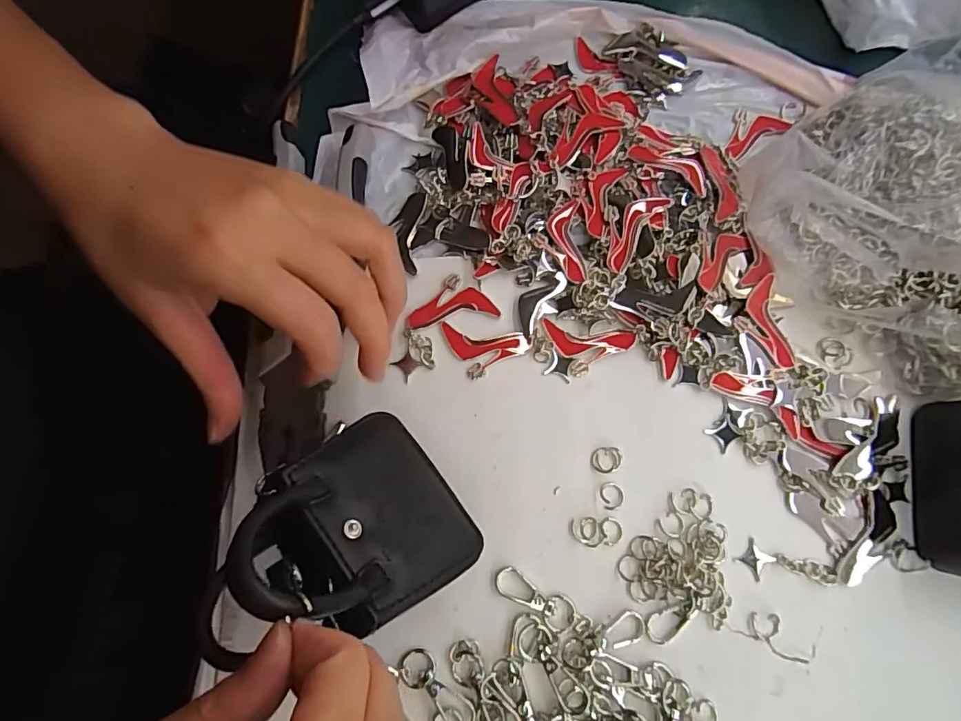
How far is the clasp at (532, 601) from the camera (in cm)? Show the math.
Endpoints: (497, 572), (573, 623)
Real size ≈ 4.1 cm
Size in pixels = √((573 - 497)² + (623 - 572)²) = 92 px
Focal length ≈ 510 px
Distance from the camera = focal length · real size / size in pixels = 510 · 4.1 / 92 = 22.7 cm
